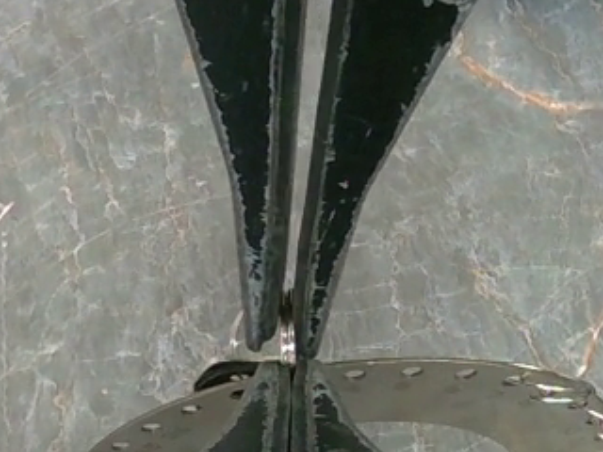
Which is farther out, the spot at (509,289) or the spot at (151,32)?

the spot at (151,32)

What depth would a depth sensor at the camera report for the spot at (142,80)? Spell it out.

forty-nine centimetres

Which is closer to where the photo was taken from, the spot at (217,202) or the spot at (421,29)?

the spot at (421,29)

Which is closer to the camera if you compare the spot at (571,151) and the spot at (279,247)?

the spot at (279,247)

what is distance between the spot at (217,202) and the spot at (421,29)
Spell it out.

thirty-three centimetres

